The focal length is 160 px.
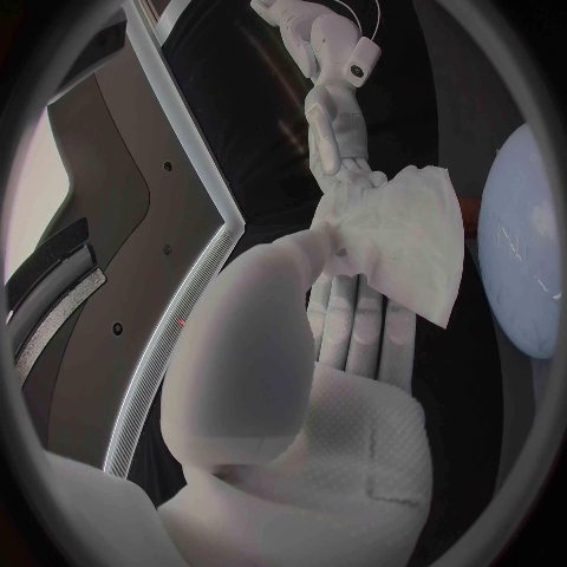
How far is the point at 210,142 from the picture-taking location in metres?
1.139

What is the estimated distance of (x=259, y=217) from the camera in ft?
4.849

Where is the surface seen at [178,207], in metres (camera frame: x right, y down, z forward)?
(-0.840, -0.489, 1.043)

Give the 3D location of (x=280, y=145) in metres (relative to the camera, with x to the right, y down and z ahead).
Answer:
(-0.034, -0.757, 0.936)

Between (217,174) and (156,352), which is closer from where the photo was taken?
(156,352)

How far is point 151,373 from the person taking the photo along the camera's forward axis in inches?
33.52

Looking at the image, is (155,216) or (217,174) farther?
(217,174)

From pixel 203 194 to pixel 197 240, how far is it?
0.336m

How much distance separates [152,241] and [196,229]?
14.56 inches

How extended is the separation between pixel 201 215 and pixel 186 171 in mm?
338

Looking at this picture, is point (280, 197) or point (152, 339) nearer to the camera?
point (152, 339)

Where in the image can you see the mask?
(406,242)

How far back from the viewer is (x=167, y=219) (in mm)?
979

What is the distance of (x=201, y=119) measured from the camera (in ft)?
3.305

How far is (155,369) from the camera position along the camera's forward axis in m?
0.877

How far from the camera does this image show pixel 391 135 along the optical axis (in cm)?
63.6

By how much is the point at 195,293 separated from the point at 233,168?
0.919 metres

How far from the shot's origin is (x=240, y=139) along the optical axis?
1010mm
